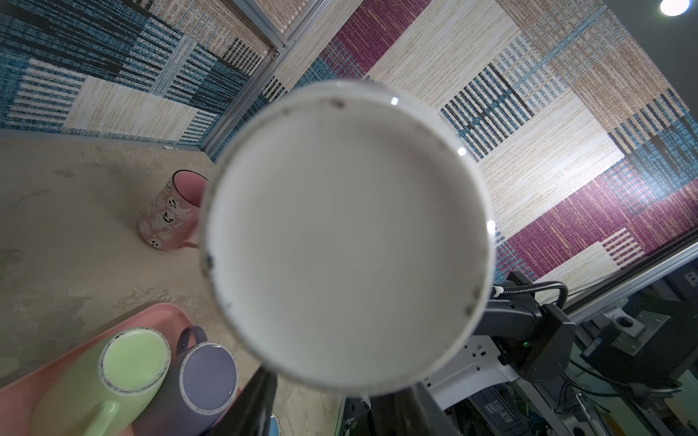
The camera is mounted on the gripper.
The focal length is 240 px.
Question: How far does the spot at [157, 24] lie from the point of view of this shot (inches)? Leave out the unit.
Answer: 17.4

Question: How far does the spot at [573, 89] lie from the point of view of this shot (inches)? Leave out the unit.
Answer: 22.4

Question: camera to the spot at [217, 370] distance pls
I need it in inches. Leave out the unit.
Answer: 11.6

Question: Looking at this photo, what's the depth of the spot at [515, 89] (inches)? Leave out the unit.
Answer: 23.4

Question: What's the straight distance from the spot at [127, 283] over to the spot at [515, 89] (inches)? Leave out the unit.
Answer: 34.2

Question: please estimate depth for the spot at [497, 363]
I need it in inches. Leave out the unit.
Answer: 14.6

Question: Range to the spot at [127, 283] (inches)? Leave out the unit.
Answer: 14.3

